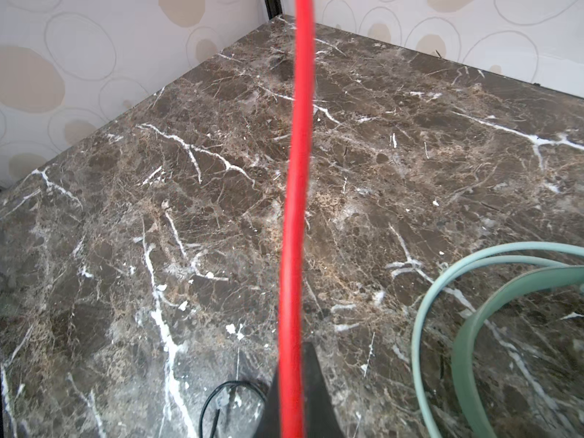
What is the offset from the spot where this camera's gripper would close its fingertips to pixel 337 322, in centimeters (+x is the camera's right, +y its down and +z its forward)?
(4.2, 4.2, 13.5)

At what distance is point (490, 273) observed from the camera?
22.4 cm

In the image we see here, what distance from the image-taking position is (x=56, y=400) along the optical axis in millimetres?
250

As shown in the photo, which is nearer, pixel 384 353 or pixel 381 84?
pixel 384 353

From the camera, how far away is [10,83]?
44.0cm

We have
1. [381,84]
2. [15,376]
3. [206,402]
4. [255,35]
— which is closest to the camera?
[206,402]

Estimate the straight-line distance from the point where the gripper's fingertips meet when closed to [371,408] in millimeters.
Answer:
148

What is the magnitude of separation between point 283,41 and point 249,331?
1.798 feet

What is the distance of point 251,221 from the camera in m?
0.308

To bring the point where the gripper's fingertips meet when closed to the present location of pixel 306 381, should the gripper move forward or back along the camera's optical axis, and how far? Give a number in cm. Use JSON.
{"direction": "back", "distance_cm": 2.4}

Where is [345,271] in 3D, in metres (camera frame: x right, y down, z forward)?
(0.055, 0.050, 0.253)

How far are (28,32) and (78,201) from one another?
0.292m

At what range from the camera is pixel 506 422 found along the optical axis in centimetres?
17.4

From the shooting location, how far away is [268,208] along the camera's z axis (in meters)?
0.314

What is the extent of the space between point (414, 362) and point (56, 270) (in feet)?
1.428

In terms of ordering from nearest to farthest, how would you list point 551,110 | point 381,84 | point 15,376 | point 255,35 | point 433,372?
point 433,372
point 15,376
point 551,110
point 381,84
point 255,35

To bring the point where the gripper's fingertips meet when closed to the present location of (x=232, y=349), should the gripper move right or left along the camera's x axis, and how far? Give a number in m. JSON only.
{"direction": "left", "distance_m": 0.058}

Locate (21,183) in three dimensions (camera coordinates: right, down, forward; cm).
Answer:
(-49.0, -6.1, 45.7)

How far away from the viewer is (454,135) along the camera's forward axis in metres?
0.311

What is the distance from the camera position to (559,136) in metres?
0.278

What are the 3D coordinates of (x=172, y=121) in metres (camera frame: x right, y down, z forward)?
(-0.221, -0.170, 0.460)

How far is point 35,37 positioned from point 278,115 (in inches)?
17.36

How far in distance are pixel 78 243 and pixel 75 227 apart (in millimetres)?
34

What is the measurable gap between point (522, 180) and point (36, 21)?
755 mm

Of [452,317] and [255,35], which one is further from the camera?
[255,35]

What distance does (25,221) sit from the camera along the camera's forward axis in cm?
40.0

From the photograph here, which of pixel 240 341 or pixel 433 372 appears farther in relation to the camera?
pixel 240 341
